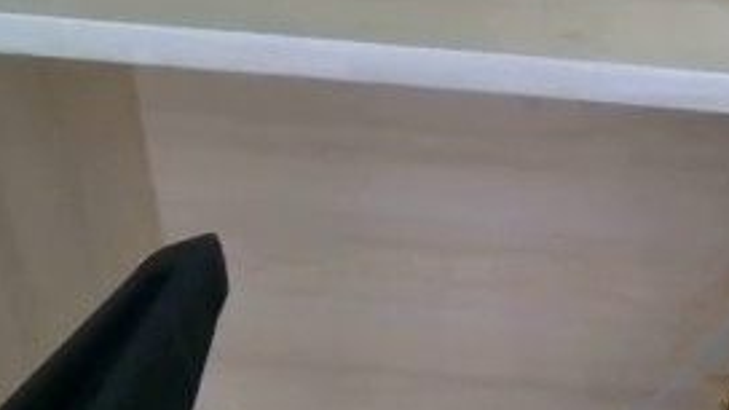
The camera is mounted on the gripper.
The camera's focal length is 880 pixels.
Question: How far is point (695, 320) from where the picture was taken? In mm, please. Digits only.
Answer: 987

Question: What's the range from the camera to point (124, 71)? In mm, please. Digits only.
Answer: 944

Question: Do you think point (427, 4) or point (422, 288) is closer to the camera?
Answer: point (427, 4)

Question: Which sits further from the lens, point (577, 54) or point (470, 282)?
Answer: point (470, 282)

